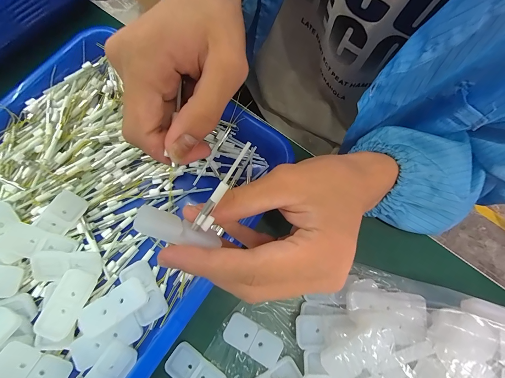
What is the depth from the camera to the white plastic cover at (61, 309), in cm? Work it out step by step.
Edges: (83, 271), (46, 339)
True size across the line of sight: about 5.7 cm
Size in the image = sqrt((83 - 46)^2 + (339 - 271)^2) = 77 px
Focal length: about 260 px
Depth = focal length * true size / size in the image = 260 * 5.7 / 77 = 19.2 cm
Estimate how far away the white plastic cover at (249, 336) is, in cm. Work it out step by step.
Edges: (227, 324), (279, 357)
True size across the line of sight: about 4.9 cm
Size in the image = sqrt((279 - 227)^2 + (357 - 324)^2) = 62 px
Depth = focal length * true size / size in the image = 260 * 4.9 / 62 = 20.5 cm
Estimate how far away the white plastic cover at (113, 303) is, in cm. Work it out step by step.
Edges: (79, 329), (143, 287)
True size across the line of sight: about 5.8 cm
Size in the image = sqrt((143 - 79)^2 + (329 - 287)^2) = 77 px
Depth = focal length * true size / size in the image = 260 * 5.8 / 77 = 19.6 cm
